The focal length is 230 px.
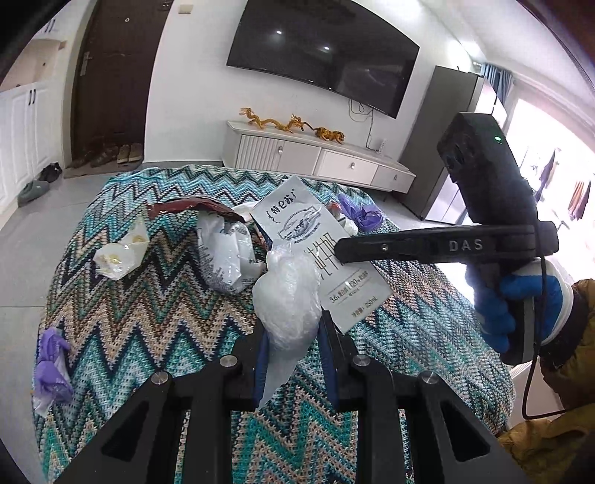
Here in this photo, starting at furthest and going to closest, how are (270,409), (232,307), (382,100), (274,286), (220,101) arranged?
(382,100) → (220,101) → (232,307) → (270,409) → (274,286)

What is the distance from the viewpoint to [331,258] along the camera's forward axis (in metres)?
0.167

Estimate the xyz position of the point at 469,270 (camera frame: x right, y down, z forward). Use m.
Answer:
(0.137, 0.009, 0.140)

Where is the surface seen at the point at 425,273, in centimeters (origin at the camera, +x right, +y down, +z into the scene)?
(23.0, 2.4, 35.4)

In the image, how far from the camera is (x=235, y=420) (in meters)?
0.132

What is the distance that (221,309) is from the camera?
0.201 m

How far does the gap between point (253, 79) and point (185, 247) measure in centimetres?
150.0

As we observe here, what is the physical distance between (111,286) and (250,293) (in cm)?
14.8

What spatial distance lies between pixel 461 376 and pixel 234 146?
1.463 m

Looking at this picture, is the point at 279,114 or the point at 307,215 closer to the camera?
the point at 307,215

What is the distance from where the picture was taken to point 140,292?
183mm

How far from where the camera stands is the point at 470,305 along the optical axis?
12.39 inches

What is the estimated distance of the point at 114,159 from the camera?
1348 mm

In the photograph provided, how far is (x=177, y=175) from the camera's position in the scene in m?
0.375

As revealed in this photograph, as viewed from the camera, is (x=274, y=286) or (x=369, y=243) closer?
(x=274, y=286)

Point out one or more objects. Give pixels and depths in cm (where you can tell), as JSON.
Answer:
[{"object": "milk carton", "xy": [316, 245], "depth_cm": 17.1}, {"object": "crumpled clear plastic bag", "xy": [288, 298]}, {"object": "white cabinet", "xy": [316, 159], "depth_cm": 152.7}, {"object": "cream wrapper", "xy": [121, 253], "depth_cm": 16.9}, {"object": "purple glove", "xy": [50, 368]}, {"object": "white pouch", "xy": [222, 256], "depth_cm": 20.7}]

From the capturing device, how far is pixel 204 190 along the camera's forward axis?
360 mm

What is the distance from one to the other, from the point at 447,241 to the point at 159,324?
220mm
